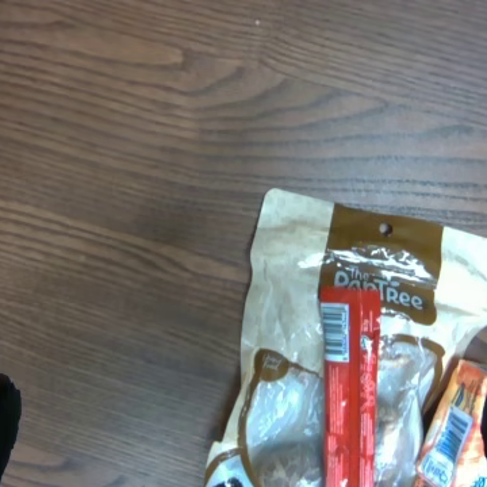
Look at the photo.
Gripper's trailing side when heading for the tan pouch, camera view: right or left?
left
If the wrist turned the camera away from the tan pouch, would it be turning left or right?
left
